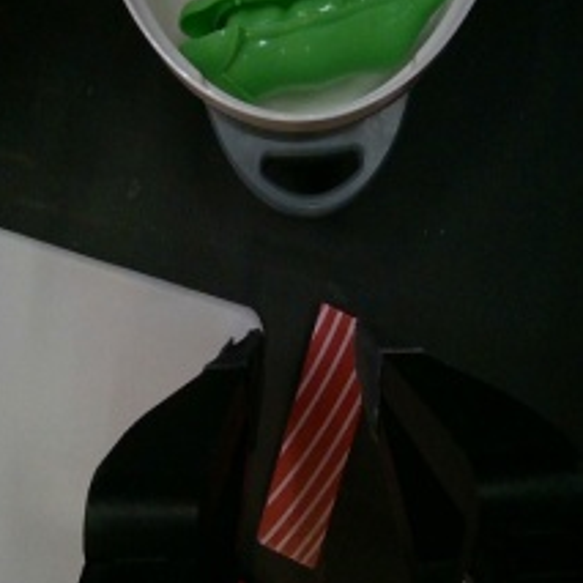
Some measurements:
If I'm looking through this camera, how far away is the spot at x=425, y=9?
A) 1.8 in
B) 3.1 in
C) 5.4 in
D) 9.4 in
C
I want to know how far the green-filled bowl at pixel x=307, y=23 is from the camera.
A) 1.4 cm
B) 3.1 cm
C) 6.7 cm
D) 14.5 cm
D
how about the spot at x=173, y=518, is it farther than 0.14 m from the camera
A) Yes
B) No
B
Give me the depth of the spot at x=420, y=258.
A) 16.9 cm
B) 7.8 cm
A
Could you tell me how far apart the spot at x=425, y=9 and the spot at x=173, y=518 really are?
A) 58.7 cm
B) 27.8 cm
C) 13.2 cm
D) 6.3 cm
C
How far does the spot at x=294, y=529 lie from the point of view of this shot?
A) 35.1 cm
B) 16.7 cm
B
